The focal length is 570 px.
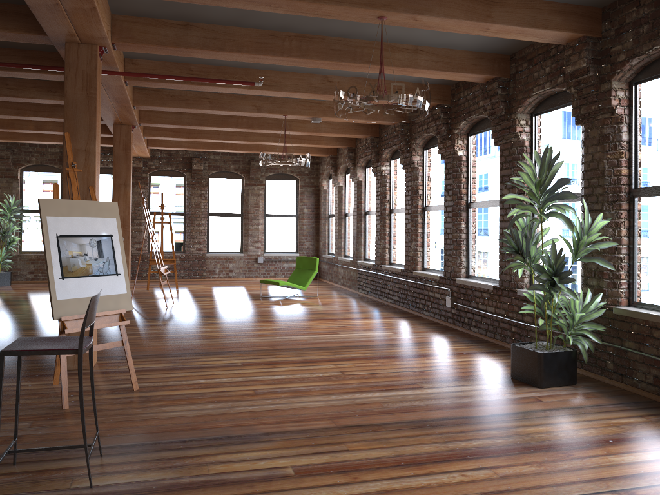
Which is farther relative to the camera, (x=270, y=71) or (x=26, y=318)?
(x=26, y=318)

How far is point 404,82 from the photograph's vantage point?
14.4 ft

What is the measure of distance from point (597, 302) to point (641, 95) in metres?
1.87

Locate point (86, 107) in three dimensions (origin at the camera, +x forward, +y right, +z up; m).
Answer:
(5.41, -2.31, 1.07)

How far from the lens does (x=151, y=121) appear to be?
978 cm

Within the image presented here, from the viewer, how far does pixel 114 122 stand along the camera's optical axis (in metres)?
9.50

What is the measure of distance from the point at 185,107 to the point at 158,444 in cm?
593

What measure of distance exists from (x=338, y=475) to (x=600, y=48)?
4.36 m

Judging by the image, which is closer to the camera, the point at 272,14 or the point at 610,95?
the point at 610,95

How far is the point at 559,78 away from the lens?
5.76 meters

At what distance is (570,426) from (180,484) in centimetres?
263

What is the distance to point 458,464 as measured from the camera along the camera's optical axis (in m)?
3.29

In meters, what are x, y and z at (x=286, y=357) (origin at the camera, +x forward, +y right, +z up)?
(5.98, -0.46, -1.43)

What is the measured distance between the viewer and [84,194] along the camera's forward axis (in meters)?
5.39

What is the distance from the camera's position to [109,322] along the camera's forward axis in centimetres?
465

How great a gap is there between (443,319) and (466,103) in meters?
3.06

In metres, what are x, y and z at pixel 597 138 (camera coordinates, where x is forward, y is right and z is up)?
(5.29, 2.48, 0.76)

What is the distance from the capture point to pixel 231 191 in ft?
49.5

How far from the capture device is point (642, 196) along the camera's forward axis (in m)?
4.98

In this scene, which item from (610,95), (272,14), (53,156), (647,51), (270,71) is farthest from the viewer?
(53,156)

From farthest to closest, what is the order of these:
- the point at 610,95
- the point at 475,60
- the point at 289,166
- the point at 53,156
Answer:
the point at 53,156 > the point at 289,166 > the point at 475,60 > the point at 610,95

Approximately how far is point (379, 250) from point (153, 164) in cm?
672

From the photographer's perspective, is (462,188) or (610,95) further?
(462,188)
